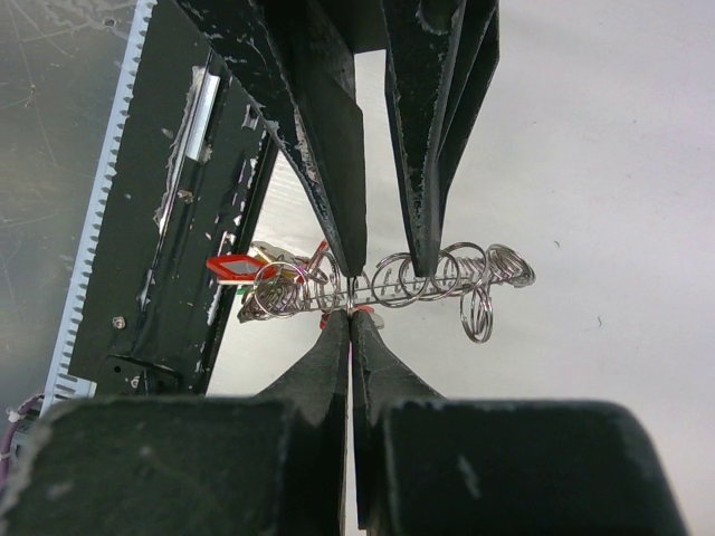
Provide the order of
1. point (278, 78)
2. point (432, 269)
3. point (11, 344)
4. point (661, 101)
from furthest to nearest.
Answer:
point (11, 344)
point (661, 101)
point (432, 269)
point (278, 78)

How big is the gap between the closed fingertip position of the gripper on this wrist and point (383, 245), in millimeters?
225

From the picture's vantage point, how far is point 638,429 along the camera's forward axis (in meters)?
0.034

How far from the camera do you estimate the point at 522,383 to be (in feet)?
1.261

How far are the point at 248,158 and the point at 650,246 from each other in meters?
0.346

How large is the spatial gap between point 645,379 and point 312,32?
1.341 ft

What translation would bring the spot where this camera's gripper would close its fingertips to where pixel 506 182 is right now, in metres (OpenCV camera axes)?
(0.125, -0.089, 0.211)

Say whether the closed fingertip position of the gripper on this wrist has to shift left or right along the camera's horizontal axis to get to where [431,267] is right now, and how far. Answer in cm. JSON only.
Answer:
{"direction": "right", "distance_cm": 2.5}

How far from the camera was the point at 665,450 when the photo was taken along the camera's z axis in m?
0.390

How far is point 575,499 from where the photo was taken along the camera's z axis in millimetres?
30

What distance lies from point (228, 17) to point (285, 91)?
2.0 cm

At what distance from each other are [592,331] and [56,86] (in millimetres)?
495

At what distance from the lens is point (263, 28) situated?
0.313 ft

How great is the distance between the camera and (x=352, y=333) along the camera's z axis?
0.124 m

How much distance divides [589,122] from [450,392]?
255 millimetres

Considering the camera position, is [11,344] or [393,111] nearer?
[393,111]

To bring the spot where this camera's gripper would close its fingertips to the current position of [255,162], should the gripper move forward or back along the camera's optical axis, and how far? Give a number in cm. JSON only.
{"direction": "forward", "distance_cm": 21.1}

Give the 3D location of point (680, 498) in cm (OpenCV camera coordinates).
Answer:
(29.7, 21.0, 39.6)

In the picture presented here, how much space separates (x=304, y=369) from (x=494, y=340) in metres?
0.317

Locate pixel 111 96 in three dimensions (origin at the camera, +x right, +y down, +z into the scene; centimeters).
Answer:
(-20.2, -14.2, 35.4)

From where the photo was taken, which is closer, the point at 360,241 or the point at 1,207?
the point at 360,241

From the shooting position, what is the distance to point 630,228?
1.192 feet

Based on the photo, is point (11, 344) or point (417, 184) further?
point (11, 344)

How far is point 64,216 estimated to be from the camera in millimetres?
369

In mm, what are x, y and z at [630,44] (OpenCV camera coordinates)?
(218, -180, 343)

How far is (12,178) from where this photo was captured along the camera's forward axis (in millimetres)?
365

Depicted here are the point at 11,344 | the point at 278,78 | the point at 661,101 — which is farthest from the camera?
the point at 11,344
